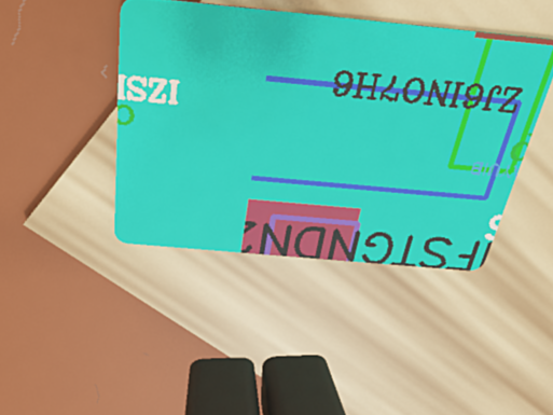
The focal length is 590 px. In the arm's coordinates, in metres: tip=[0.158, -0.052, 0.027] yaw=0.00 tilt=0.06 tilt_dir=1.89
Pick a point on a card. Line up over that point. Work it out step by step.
Card: pixel (319, 133)
Going straight down, the gripper lands at: (240, 228)
Error right in the picture ~ 0.016 m
Error up in the picture ~ 0.023 m
Picture right, in the arm's axes = (cos(yaw), sin(yaw)) = (cos(0.00), sin(0.00)) = (1.000, 0.000)
Picture up, in the arm's axes = (-sin(yaw), cos(yaw)) = (0.000, 1.000)
Move = error right * picture right + error up * picture up = 0.016 * (1.000, 0.000) + 0.023 * (0.000, 1.000) = (0.016, 0.023) m
New position = tip + move = (0.158, -0.052) + (0.016, 0.023) = (0.174, -0.029) m
Distance to move = sqrt(0.016**2 + 0.023**2) = 0.028 m
Lined up before the move (within 0.02 m)? 0.028 >= 0.02, so no
